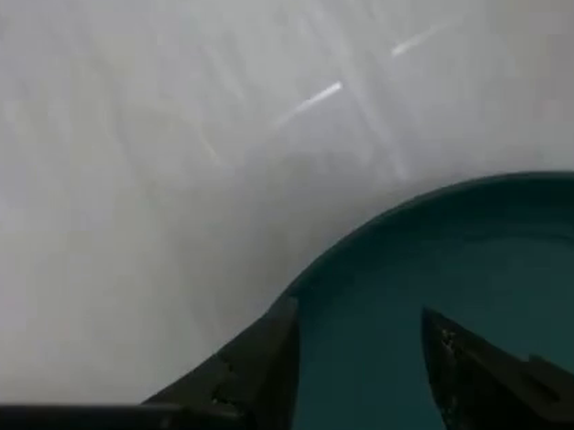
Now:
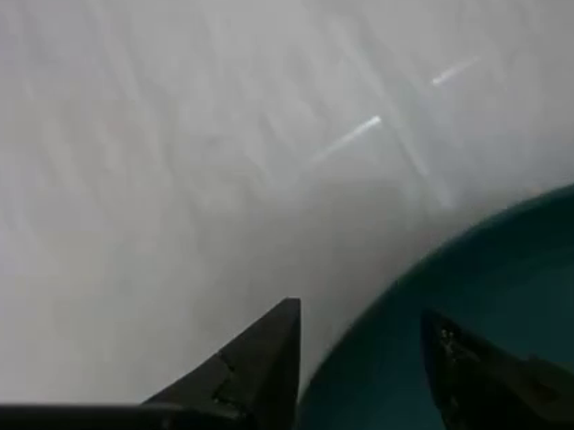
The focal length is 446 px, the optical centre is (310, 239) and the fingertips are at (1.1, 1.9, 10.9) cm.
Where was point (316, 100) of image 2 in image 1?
[276, 70]
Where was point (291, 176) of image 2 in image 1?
[248, 143]
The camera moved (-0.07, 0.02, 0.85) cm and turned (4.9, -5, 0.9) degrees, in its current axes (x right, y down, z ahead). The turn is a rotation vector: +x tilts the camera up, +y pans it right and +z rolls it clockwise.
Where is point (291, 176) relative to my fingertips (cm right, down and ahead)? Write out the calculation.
Same point in image 1: (248, 143)
Lens distortion: small
Corrected for the turn = (248, 143) rotated by (-4.9, 5, -0.9) degrees = (287, 184)
Disparity in y = 184 − 176 = 8 px, too small to triangulate
Depth by eye ≈ 12.8 cm
Right of the camera = (x − centre x) × depth / focal length = (291 − 310) × 12.8 / 446 = -0.5 cm
Down from the camera = (y − centre y) × depth / focal length = (176 − 239) × 12.8 / 446 = -1.8 cm
From the fingertips = (right, down, depth) − fingertips = (-0.5, -1.8, 12.8) − (1.1, 1.9, 10.9) = (-1.6, -3.7, 1.9) cm
Between the fingers? no
